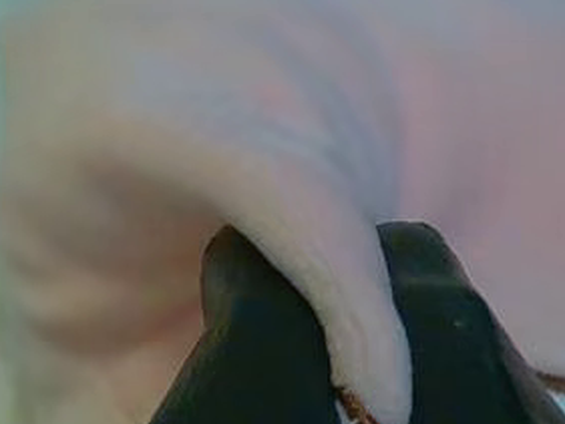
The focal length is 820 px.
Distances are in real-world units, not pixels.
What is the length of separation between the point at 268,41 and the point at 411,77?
24 millimetres

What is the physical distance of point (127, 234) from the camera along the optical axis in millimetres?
104

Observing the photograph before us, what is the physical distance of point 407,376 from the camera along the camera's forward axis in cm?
6.4

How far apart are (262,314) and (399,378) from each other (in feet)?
0.041

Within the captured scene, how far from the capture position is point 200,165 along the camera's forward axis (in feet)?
0.275

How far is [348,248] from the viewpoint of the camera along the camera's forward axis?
70 millimetres

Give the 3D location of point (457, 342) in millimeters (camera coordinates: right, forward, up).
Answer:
(14, 67, -10)

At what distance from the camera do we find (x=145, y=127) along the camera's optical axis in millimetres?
93

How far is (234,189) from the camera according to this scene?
0.079m

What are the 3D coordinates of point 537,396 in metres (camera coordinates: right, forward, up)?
(0.020, 0.065, -0.014)

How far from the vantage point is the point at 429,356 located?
2.59 inches

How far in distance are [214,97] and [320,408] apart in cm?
4.7

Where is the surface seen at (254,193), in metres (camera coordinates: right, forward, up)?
(-0.003, 0.076, 0.002)

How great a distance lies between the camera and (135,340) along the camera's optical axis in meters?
0.127

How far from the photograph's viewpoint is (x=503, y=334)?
0.070 meters
